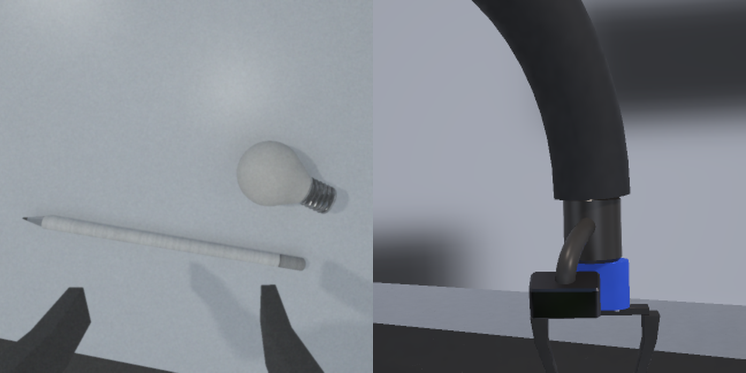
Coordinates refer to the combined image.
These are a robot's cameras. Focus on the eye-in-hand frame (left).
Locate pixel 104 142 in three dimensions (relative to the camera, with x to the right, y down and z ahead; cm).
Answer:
(-3.8, -2.1, 15.4)

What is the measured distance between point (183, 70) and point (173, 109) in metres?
0.018

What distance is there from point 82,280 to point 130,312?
0.109 feet

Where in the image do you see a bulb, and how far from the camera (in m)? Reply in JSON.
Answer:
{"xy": [281, 179], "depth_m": 0.120}

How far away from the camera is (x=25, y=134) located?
15.8 centimetres

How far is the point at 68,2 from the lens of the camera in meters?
0.135

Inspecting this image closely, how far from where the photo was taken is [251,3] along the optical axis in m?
0.125

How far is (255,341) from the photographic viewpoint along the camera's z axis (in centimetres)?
18.7

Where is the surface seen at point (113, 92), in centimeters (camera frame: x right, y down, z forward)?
(-3.2, -4.2, 14.6)

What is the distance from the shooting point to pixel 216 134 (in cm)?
14.6

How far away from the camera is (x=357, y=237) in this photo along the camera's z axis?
0.155 meters

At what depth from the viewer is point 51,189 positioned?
0.545ft

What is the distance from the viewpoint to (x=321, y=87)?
5.21 inches

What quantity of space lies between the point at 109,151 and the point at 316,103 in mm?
101
